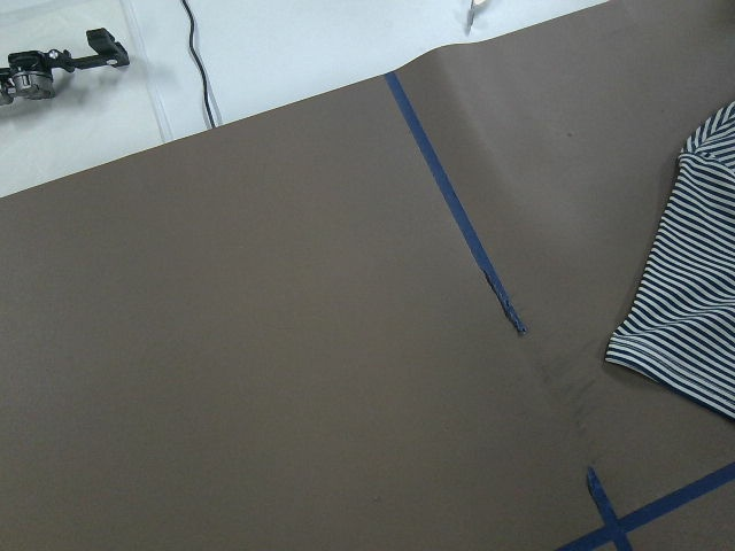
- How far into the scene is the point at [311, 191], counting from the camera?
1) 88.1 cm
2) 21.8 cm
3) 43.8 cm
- 3
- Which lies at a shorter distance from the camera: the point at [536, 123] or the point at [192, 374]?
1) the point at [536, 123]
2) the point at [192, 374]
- 2
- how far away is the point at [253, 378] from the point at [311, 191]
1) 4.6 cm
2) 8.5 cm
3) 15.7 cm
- 3
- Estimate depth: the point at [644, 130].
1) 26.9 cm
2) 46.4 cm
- 2
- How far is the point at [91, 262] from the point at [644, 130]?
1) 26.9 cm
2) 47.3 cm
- 2
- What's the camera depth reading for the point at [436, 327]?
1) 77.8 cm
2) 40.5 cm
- 2
